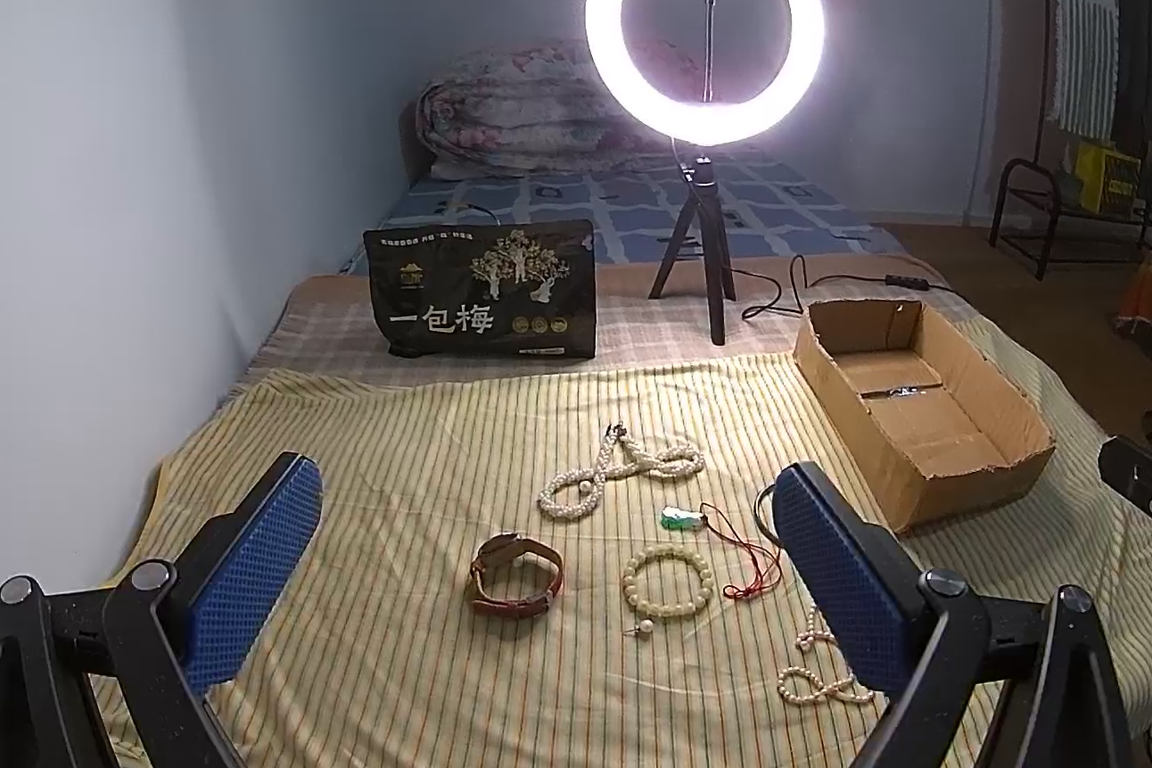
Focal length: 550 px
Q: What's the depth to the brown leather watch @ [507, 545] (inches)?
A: 13.4
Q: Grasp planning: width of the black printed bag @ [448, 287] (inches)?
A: 5.3
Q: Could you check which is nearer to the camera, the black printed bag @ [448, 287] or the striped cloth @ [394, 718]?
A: striped cloth
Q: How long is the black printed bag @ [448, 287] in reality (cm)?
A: 23.5
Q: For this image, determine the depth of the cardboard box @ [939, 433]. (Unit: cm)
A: 40.3
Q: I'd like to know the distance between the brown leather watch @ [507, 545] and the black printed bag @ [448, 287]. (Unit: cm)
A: 29.3
